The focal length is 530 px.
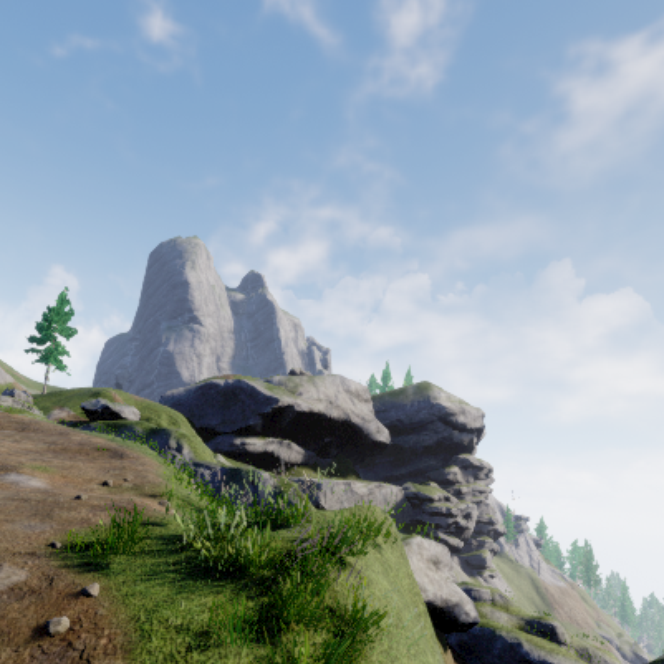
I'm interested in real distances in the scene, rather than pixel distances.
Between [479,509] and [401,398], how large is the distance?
19263mm

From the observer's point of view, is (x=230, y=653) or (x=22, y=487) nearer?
(x=230, y=653)

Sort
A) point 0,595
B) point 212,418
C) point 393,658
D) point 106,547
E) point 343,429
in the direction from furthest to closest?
point 343,429 → point 212,418 → point 393,658 → point 106,547 → point 0,595

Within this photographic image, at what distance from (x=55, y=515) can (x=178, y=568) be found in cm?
354

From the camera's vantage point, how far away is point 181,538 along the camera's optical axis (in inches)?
329

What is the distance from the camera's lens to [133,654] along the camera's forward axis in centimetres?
493

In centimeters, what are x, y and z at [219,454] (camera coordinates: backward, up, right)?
(-4770, -1178, -1056)

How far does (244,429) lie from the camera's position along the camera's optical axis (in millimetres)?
52739

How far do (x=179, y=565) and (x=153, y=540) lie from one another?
127 cm

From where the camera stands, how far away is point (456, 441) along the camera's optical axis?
71.6 metres

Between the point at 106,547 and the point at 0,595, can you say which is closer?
the point at 0,595

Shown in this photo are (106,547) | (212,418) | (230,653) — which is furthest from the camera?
(212,418)

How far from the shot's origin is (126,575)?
21.6ft

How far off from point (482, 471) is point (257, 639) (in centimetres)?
7503

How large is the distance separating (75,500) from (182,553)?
420 centimetres

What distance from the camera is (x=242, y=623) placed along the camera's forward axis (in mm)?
5924

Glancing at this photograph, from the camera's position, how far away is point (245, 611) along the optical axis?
6195 millimetres

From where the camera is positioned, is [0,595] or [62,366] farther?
[62,366]

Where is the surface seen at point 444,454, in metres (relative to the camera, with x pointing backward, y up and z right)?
(-71.83, -17.26, 15.07)

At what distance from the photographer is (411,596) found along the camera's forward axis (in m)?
11.8

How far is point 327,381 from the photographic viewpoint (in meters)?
63.2

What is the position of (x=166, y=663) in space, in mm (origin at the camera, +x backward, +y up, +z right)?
(-4933, -3397, -1682)

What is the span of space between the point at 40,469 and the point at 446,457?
64077mm
